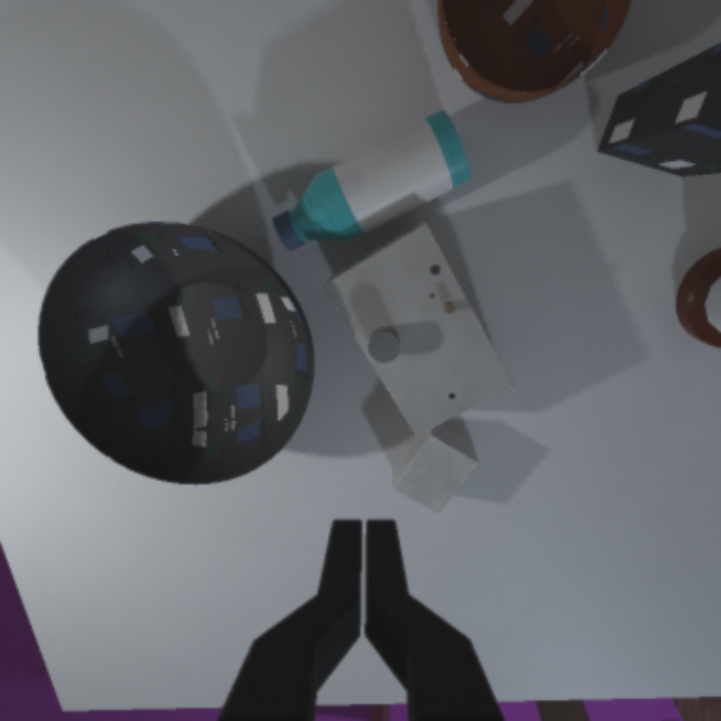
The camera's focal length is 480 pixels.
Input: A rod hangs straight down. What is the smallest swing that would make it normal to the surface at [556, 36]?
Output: ~0°
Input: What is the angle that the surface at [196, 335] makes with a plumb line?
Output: ~90°
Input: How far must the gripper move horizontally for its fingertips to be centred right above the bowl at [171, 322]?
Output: ~0.16 m
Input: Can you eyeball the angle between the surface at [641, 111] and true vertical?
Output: ~0°
